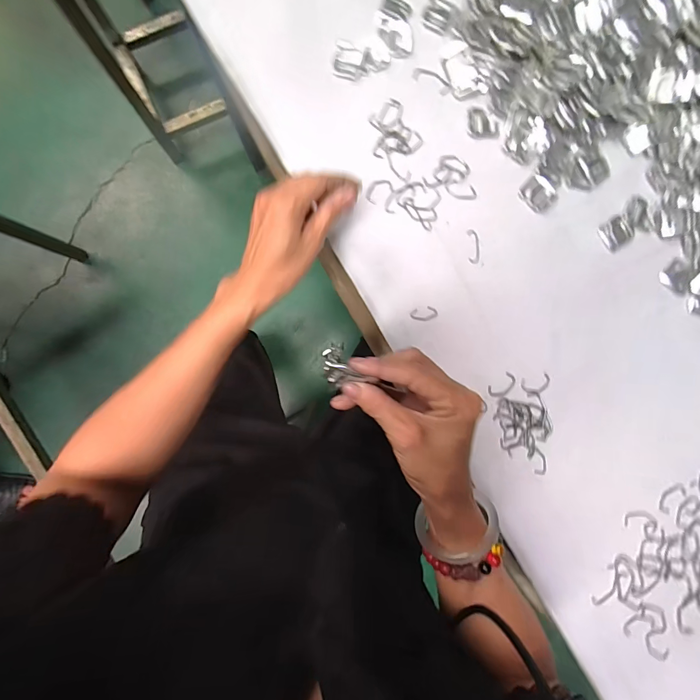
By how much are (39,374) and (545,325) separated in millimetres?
1317

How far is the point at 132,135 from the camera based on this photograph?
1177 mm

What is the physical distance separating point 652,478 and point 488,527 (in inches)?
10.15

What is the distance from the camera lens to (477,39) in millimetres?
395

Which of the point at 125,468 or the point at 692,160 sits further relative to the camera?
the point at 692,160

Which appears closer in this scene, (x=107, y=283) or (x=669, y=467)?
(x=669, y=467)

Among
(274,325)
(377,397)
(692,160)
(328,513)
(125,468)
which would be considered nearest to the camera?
(377,397)

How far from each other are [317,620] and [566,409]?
0.321m

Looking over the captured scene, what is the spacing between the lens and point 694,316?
409 mm

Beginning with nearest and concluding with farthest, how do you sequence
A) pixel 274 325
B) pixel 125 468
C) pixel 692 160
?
pixel 125 468 → pixel 692 160 → pixel 274 325

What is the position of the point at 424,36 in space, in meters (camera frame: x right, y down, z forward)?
(0.080, -0.335, 0.402)

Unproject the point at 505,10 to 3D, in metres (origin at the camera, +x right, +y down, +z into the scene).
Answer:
(0.164, -0.357, 0.396)

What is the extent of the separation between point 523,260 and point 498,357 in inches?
4.31

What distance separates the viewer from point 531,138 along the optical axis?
0.404 metres

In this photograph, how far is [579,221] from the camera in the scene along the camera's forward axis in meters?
0.408

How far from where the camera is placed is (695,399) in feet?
1.345

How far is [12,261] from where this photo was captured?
1098 millimetres

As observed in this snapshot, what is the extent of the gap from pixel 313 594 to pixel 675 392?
0.427m

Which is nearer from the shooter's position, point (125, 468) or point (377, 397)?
point (377, 397)

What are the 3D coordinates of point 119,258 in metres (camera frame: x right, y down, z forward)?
(-0.706, -0.282, 1.153)

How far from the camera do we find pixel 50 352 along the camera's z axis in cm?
111.6

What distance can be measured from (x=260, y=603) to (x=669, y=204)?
538mm

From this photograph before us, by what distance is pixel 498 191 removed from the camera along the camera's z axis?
0.403 metres
